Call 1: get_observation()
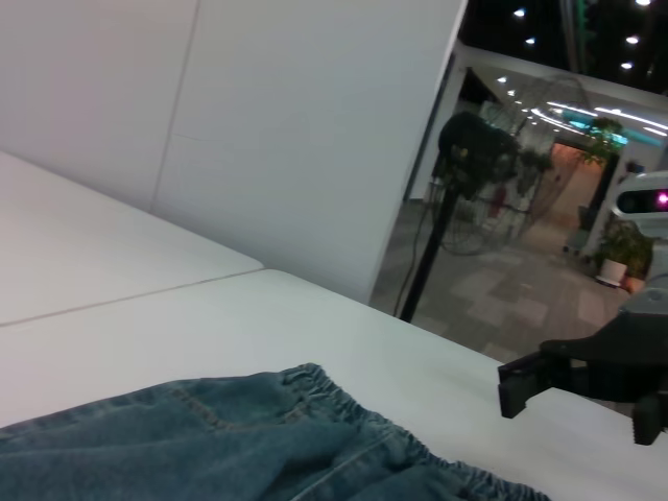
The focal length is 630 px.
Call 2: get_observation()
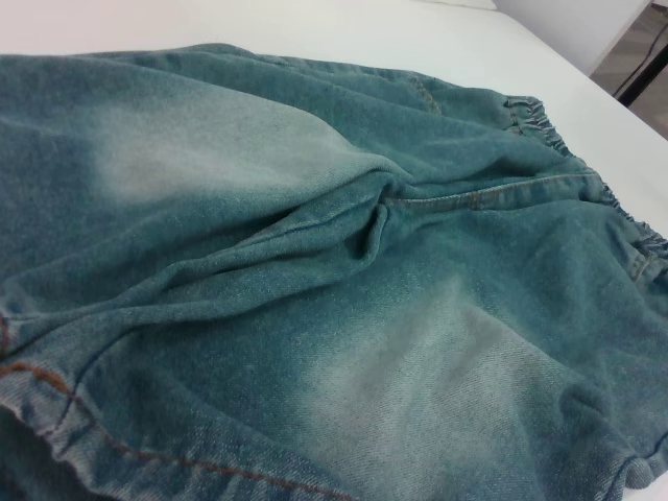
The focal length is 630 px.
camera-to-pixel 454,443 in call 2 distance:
26 cm
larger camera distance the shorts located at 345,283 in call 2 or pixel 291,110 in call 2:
pixel 291,110 in call 2
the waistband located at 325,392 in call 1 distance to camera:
49 cm
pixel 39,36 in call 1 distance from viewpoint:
105 cm
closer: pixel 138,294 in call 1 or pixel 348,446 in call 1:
pixel 348,446 in call 1
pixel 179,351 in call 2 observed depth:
23 cm
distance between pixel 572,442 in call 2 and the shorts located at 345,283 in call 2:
13 cm
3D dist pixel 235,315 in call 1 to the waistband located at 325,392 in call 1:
21 cm
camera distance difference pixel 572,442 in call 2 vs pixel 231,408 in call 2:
6 cm
